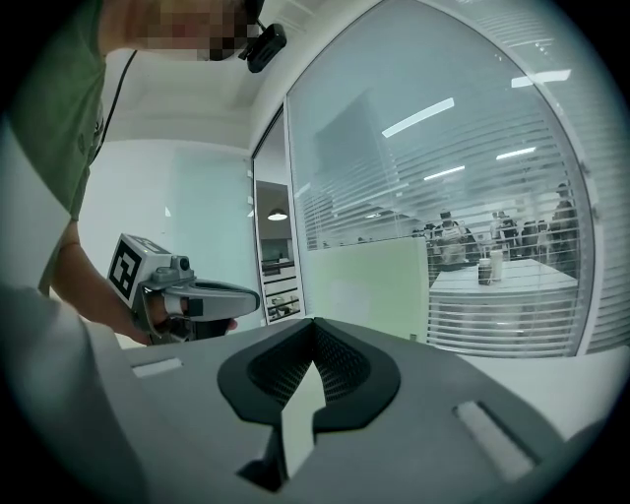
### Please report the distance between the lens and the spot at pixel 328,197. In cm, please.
61.4 centimeters.

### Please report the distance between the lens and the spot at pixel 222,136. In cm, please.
137.1 centimeters.

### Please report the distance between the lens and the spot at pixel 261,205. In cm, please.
189.8 centimeters.

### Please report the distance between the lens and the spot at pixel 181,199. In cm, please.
113.1 centimeters.

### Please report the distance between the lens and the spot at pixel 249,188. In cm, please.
151.6 centimeters.

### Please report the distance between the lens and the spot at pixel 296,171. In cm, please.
77.3 centimeters.

